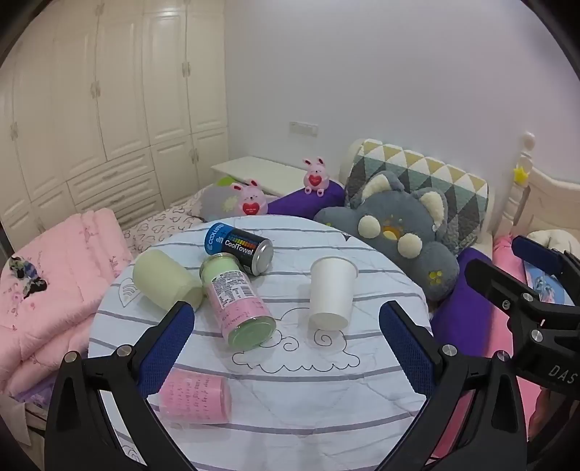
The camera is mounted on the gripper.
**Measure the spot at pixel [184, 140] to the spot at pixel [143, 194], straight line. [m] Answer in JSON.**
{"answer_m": 0.591}

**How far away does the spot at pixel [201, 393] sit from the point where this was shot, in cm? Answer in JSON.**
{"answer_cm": 16.7}

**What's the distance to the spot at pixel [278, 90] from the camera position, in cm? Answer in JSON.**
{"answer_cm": 133.3}

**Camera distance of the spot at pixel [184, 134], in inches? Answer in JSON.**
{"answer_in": 65.5}

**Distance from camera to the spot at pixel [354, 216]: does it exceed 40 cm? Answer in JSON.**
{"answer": true}

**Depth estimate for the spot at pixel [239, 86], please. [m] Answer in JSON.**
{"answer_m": 1.569}

